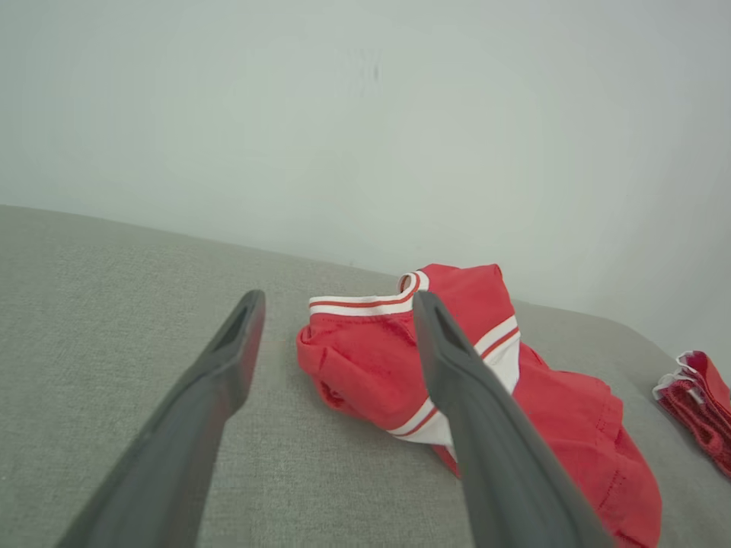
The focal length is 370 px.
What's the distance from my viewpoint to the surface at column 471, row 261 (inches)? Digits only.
28.9
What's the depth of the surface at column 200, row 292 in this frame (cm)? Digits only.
32.5
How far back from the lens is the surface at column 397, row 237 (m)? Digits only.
0.673
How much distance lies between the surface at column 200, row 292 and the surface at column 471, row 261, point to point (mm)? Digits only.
539
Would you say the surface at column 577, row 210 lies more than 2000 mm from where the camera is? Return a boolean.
false
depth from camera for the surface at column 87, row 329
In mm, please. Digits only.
247
